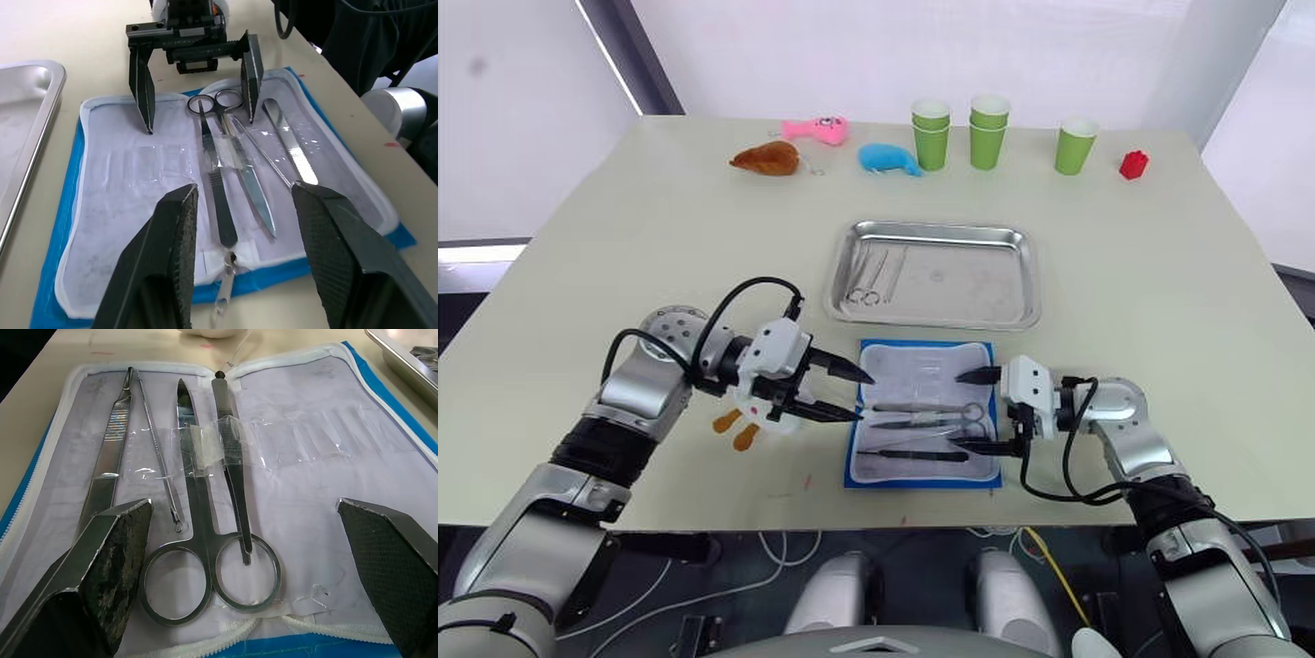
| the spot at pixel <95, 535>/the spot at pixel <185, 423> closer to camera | The spot at pixel <95, 535>. |
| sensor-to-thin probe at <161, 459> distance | 0.116 m. |
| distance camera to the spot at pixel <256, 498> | 0.106 m. |
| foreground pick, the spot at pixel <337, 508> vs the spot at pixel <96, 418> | The spot at pixel <337, 508>. |
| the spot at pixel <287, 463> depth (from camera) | 0.115 m. |
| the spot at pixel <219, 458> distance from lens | 0.116 m. |
